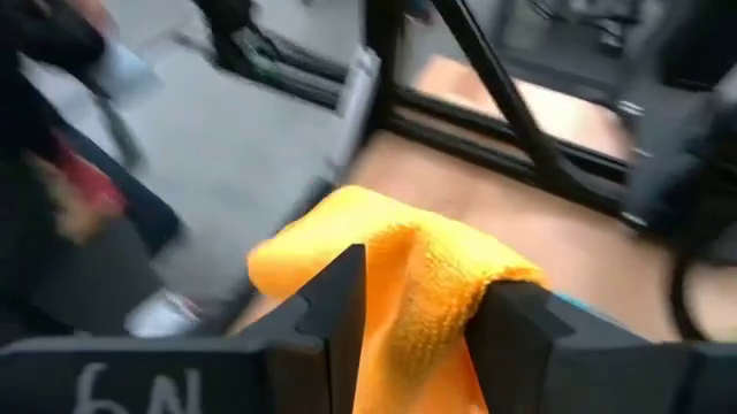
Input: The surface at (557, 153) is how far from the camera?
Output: Estimated at 39.7 centimetres.
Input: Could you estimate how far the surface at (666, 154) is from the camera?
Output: Roughly 37.7 centimetres.
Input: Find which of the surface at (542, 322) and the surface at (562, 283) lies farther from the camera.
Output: The surface at (562, 283) is further away.
